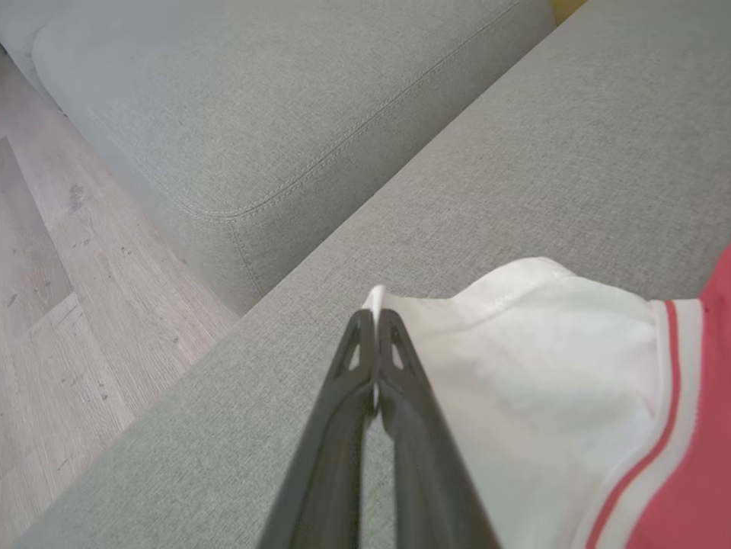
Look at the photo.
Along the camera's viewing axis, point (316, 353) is 7.8 inches out.
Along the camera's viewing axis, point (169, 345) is 27.5 inches out.
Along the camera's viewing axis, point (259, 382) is 7.9 inches out.
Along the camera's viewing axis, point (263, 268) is 14.4 inches out.
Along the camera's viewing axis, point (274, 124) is 14.8 inches out.
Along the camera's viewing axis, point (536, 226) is 7.9 inches out.
